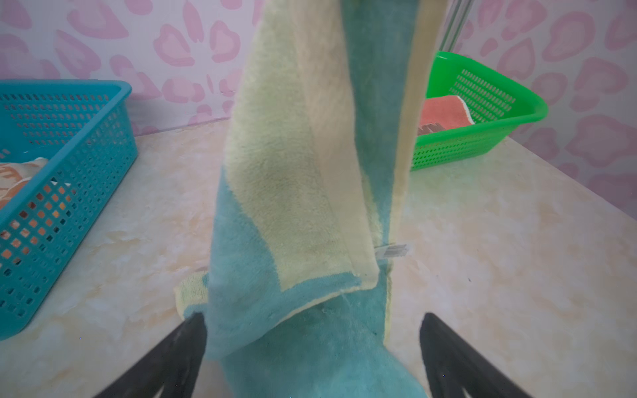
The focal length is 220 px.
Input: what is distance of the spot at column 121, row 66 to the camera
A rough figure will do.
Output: 390 millimetres
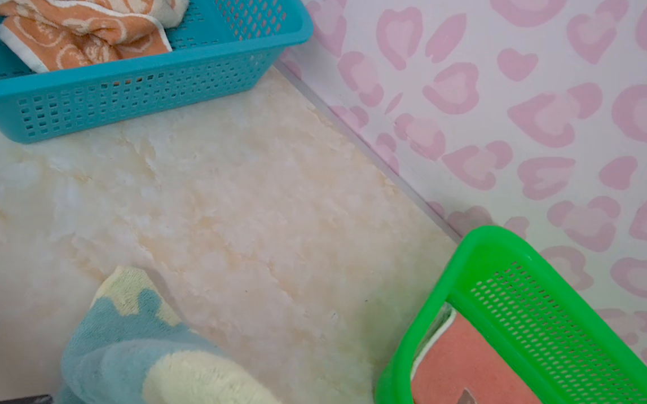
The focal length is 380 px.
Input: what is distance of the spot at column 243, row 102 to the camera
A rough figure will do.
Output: 492 millimetres
